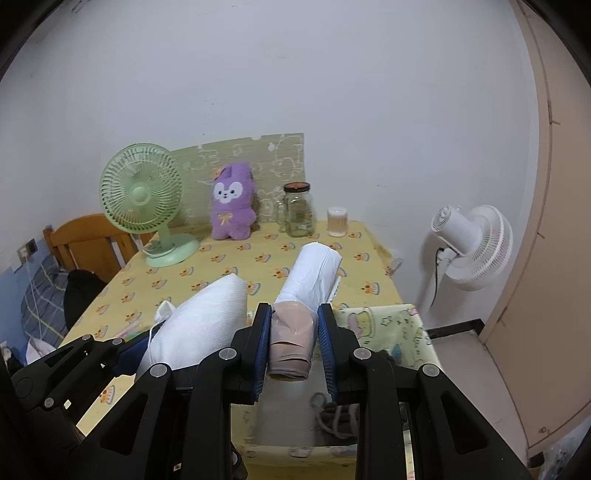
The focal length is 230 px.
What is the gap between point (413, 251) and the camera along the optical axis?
0.775 meters

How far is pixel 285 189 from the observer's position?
1.901ft

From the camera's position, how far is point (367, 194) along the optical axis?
681mm

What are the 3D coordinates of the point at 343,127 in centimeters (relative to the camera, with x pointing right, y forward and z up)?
(14.7, 58.4, 36.7)

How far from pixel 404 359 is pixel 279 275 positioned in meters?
0.315

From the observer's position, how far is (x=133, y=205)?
0.408m

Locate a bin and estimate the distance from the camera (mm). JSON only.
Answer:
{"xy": [384, 325], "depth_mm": 244}

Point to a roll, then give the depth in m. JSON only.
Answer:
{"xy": [308, 284], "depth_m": 0.126}

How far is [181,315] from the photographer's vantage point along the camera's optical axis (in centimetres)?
11.2

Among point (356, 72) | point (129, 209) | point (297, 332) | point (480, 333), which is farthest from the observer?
point (480, 333)

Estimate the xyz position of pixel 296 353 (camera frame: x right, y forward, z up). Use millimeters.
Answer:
(1, 93, -44)

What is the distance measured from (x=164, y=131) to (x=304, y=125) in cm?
45.6

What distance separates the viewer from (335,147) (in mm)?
616

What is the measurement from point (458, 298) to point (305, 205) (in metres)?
0.931

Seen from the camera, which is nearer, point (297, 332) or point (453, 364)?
point (297, 332)

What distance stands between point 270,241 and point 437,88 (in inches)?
29.24

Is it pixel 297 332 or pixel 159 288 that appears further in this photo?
pixel 159 288

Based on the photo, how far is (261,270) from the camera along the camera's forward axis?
50.3 cm

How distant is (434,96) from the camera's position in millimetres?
494
